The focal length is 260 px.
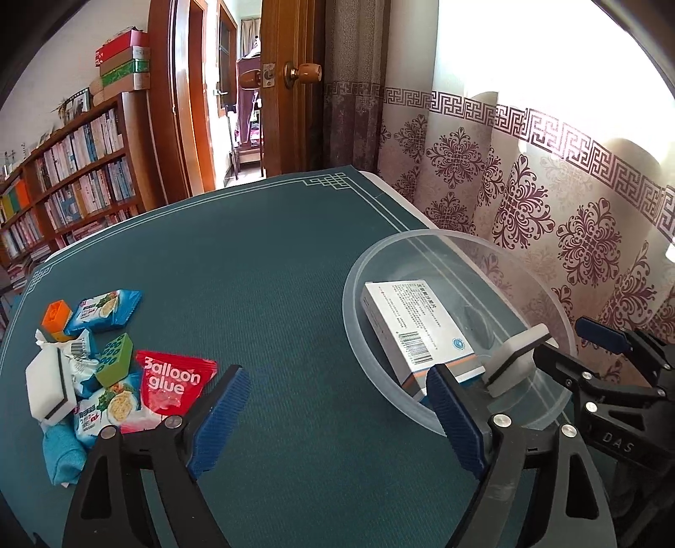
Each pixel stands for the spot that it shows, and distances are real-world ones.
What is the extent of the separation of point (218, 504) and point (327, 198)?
15.80 inches

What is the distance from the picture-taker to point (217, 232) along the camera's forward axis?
318 mm

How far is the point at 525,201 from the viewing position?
262 mm

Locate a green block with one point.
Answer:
[114, 358]

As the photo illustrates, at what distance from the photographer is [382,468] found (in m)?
0.142

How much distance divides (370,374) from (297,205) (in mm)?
292

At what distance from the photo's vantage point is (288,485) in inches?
5.18

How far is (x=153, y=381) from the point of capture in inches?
5.42

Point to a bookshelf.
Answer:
(76, 177)

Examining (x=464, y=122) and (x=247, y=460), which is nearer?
(x=247, y=460)

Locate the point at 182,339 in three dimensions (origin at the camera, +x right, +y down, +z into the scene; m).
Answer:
(-0.142, 0.039, 0.203)

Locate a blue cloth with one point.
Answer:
(61, 455)

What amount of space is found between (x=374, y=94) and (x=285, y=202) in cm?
55.3

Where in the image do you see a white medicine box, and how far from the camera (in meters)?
(417, 325), 0.185 meters

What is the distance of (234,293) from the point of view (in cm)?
24.5

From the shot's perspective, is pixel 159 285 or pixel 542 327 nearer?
pixel 542 327

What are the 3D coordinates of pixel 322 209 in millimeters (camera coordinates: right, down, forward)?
(-24, -126, 362)

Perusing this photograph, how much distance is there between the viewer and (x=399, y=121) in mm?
573

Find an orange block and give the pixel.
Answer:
[57,314]

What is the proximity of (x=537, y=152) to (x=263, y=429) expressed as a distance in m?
0.406

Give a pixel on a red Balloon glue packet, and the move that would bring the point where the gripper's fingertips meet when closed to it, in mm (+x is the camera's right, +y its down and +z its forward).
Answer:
[173, 380], offset (-116, 23, 18)

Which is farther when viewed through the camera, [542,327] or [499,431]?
[542,327]

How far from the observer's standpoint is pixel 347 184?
42.8 centimetres
